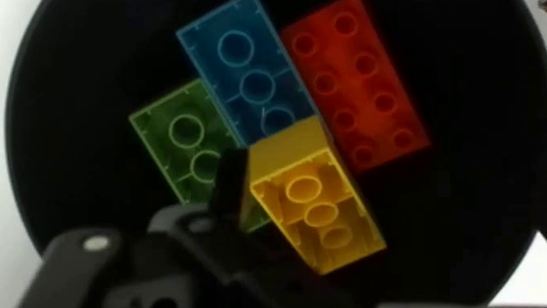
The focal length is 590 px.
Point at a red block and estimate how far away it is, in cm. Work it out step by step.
Pixel: (330, 40)
Edges: (317, 11), (389, 159)
Size in pixels = sqrt((389 - 317)**2 + (159 - 11)**2) = 165 px
Real size ~ 5.7 cm
Depth = focal length * real size / size in pixels = 590 * 5.7 / 165 = 20.4 cm
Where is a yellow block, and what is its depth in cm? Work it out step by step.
Pixel: (304, 192)
Edges: (273, 220), (349, 179)
Size in pixels = sqrt((349 - 273)**2 + (220 - 179)**2) = 86 px
Real size ~ 2.6 cm
Depth = focal length * real size / size in pixels = 590 * 2.6 / 86 = 17.8 cm
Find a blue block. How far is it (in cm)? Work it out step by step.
Pixel: (229, 40)
Edges: (210, 92), (284, 50)
Size in pixels = sqrt((284 - 210)**2 + (92 - 50)**2) = 85 px
Real size ~ 2.9 cm
Depth = focal length * real size / size in pixels = 590 * 2.9 / 85 = 20.1 cm
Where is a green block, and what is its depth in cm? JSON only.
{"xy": [179, 125], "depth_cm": 22.1}
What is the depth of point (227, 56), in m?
0.199
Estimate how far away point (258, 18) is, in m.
0.198
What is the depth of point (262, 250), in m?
0.103
